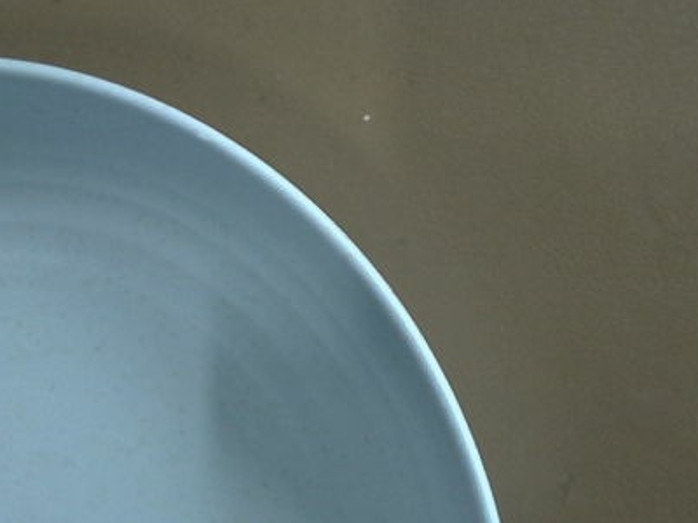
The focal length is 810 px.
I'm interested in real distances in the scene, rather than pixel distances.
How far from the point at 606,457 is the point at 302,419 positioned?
0.198ft

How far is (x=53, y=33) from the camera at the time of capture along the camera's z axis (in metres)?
0.18

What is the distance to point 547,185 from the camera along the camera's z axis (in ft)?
0.52

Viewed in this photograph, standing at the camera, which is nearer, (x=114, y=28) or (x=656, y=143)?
(x=656, y=143)

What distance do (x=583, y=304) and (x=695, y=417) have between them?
0.03m

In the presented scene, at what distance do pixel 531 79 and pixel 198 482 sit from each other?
0.349ft

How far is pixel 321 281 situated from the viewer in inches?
6.18

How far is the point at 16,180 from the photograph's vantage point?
16.6 centimetres

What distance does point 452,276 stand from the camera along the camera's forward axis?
162 mm

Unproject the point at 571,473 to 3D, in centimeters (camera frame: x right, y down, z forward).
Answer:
(4.4, 4.2, 15.9)

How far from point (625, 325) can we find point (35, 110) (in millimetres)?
121

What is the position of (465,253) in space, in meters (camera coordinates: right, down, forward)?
(0.023, -0.002, 0.162)

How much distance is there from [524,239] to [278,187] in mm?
50

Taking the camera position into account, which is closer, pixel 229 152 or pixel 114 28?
pixel 229 152

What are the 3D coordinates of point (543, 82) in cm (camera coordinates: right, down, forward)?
(3.9, -3.6, 15.6)

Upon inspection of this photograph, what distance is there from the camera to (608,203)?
0.15 meters

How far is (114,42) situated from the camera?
177mm

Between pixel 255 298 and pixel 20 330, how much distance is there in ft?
0.17

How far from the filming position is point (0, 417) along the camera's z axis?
0.18 meters

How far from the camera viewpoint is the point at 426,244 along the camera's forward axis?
0.536 feet
